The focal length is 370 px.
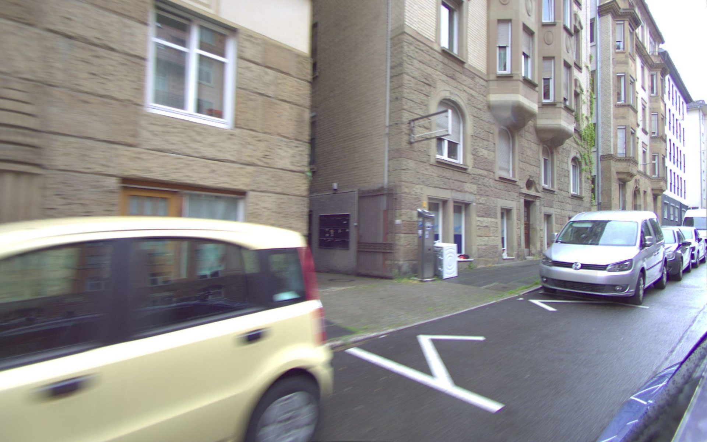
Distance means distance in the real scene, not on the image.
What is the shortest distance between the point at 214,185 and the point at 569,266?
6.90 metres

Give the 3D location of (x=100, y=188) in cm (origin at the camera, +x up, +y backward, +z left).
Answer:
(38, -519, 352)

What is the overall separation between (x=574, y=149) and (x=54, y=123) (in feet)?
64.8

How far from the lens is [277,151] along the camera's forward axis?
23.2 ft

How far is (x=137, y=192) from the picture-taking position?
5.71 meters

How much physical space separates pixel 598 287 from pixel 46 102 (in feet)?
31.0

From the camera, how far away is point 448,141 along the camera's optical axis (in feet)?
36.8

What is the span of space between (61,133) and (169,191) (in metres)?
1.57

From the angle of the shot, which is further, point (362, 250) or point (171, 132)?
point (362, 250)

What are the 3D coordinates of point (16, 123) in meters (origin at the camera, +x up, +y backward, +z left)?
(1.12, -4.54, 4.14)

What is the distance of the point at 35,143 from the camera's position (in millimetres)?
4690

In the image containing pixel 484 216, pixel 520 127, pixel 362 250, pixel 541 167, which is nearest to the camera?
pixel 362 250

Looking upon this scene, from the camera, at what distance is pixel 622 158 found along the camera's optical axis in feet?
75.1

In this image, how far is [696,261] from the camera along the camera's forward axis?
1247 cm

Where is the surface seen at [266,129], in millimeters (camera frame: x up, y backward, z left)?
(1601, -6943, 1561)

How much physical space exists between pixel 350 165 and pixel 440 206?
117 inches

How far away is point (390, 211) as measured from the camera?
31.9 feet

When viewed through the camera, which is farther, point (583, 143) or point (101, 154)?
point (583, 143)

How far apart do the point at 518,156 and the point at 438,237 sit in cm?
580

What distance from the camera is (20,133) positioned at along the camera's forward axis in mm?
4536

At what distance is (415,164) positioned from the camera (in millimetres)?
9830

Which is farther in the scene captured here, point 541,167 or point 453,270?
point 541,167

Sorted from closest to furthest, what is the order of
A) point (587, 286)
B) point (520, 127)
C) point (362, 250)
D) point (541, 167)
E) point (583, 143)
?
point (587, 286), point (362, 250), point (520, 127), point (541, 167), point (583, 143)
